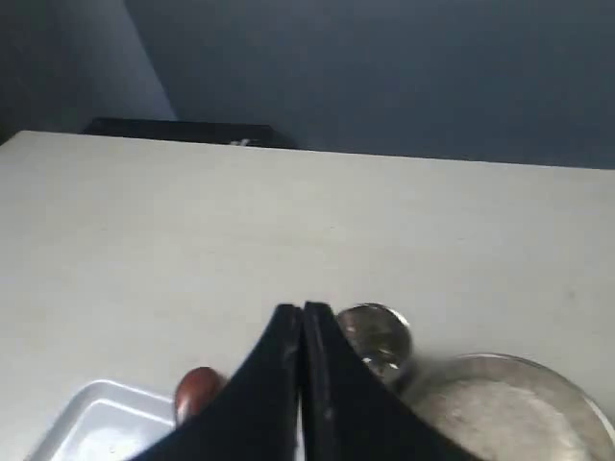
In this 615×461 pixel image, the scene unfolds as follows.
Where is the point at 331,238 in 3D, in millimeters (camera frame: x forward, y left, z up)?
(553, -29, -33)

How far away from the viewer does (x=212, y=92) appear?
1117 mm

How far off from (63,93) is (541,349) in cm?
134.5

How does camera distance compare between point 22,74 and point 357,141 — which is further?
point 22,74

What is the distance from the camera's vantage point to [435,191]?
577 millimetres

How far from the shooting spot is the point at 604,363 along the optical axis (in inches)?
14.95

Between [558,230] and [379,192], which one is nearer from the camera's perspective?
[558,230]

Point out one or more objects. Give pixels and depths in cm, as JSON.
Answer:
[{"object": "cup", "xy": [377, 336], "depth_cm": 37.4}, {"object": "bowl", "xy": [500, 408], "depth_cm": 32.6}]

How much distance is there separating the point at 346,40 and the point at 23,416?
73.0 centimetres

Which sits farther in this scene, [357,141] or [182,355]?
[357,141]

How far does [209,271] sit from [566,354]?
0.367 metres

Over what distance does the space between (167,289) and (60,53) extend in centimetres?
95.8

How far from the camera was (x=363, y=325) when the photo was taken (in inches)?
14.88

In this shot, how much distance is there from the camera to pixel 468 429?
324mm

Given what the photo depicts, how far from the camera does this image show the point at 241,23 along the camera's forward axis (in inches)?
37.22

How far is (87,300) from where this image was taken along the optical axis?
0.564 meters

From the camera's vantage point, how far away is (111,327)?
524 mm

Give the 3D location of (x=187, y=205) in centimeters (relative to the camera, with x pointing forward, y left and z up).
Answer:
(66.6, 16.7, 0.8)
